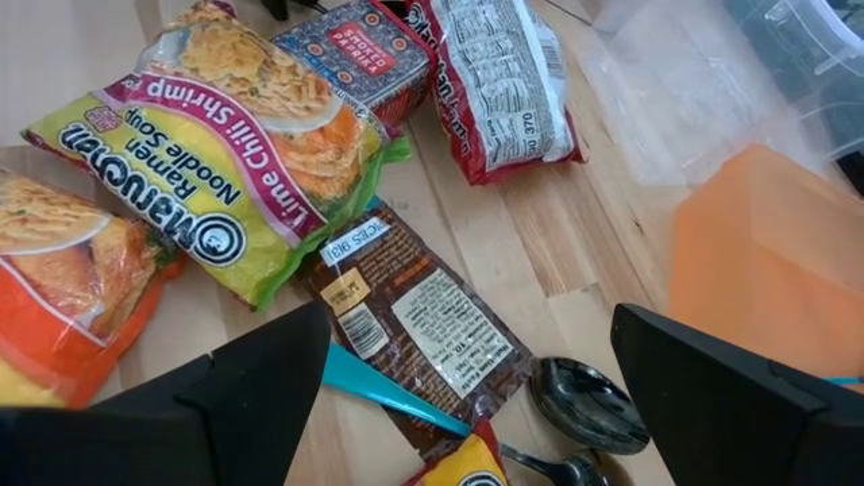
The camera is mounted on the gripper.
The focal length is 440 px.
Horizontally in the image, the teal handle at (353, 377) is, relative to the red pack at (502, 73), to the left.
Vertical direction of the red pack from the teal handle in the frame: up
